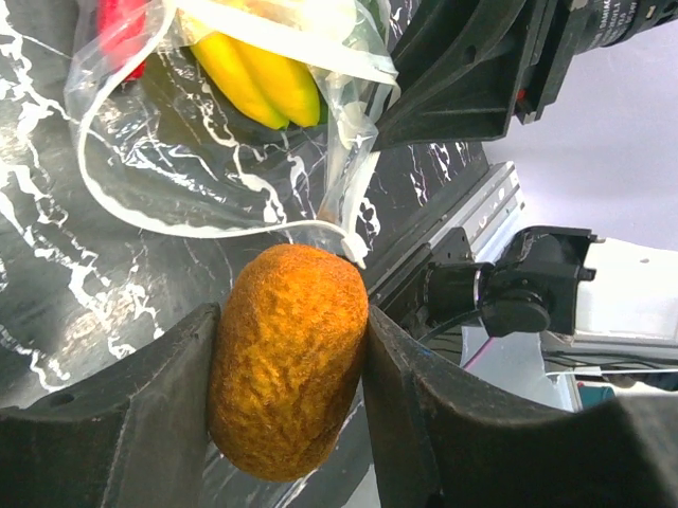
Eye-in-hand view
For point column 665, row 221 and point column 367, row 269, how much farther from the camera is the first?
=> 18.9 centimetres.
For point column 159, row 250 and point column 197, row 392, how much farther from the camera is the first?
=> 15.8 centimetres.
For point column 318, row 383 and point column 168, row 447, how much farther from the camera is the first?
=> 3.5 centimetres.
